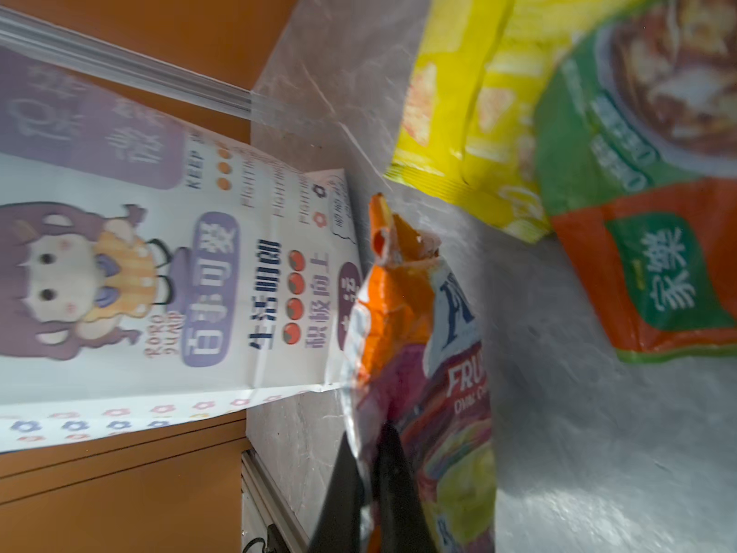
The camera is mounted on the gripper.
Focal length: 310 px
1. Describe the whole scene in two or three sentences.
Several colorful packages sit on a grey surface, including yellow packets and a green and orange pouch with a picture of food. A dark gripper is at a crumpled, fruit-themed packet in the lower middle. On the left is a white and purple item printed with a cartoon girl and Chinese text, with orange-brown panels near it.
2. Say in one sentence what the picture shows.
The picture shows a dark gripper at a colorful fruit-themed packet, with other packaged goods and a cartoon-printed white item around it on a grey surface.
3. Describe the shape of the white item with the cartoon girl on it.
It is a roughly rectangular, box-like shape with straight sides.
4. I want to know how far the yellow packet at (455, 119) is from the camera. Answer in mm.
About 169 mm.
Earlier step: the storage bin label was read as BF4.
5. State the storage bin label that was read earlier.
The storage bin label was read as BF4.
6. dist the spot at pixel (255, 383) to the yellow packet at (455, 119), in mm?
About 204 mm.
